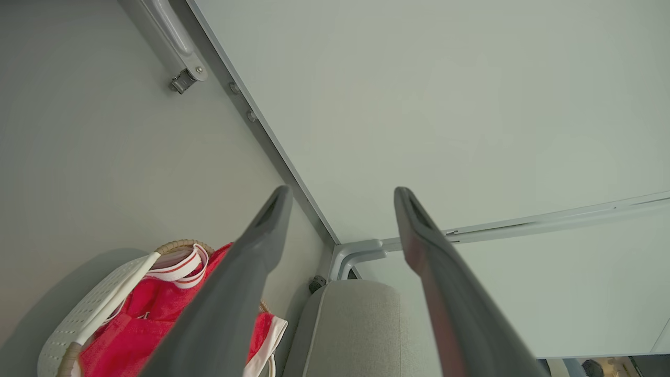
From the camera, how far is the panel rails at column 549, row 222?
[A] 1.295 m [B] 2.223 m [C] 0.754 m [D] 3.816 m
C

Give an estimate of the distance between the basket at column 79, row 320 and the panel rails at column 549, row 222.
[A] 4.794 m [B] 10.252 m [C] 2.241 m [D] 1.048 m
D

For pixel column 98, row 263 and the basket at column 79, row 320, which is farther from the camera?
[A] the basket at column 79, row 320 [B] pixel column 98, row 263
B

